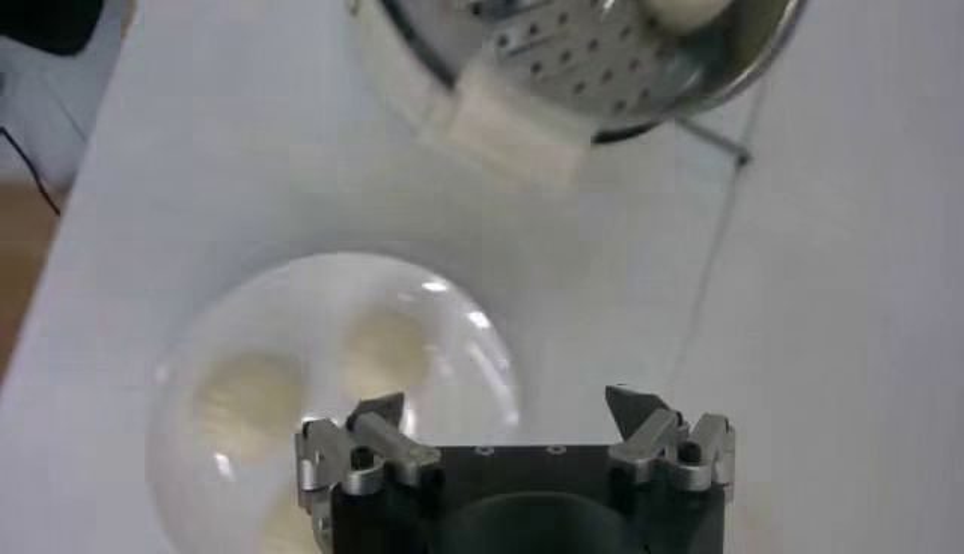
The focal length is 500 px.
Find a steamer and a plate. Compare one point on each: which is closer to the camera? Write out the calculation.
Steamer: at (603, 68), depth ≈ 34.8 cm
Plate: at (454, 322), depth ≈ 45.2 cm
Depths: 34.8 < 45.2
Answer: steamer
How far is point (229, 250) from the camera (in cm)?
40.5
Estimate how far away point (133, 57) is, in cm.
37.8
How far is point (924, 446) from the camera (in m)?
0.705
